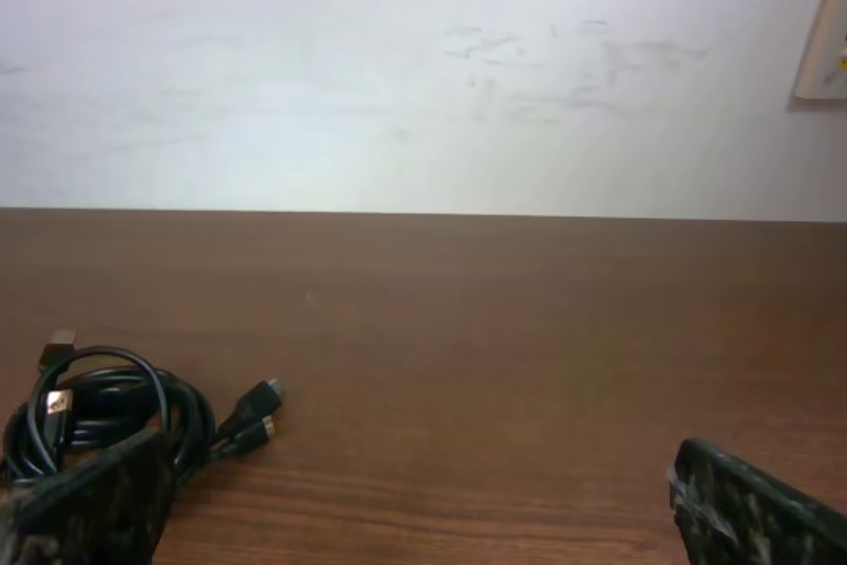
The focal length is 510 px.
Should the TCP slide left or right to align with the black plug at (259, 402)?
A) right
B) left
B) left

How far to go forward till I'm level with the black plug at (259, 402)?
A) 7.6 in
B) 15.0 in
A) 7.6 in

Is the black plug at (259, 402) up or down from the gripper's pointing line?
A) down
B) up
A) down

